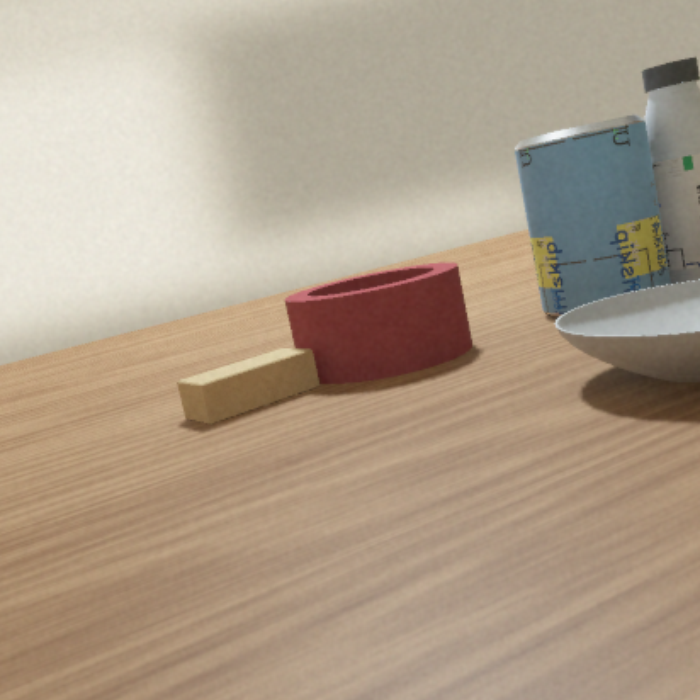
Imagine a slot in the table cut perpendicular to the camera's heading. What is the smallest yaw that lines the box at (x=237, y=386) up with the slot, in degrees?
37 degrees.

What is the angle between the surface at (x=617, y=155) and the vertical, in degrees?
0 degrees.

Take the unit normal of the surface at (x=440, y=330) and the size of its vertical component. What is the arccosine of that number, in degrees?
90 degrees.

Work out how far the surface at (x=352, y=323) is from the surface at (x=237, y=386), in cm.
7.1 cm.

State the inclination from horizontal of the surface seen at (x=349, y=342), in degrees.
90 degrees.

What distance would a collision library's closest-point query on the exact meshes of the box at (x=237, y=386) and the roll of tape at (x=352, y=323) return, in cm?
0.4 cm.

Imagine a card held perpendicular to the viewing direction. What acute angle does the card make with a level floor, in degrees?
80 degrees.

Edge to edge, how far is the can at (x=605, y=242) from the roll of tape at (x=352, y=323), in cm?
5.3 cm.

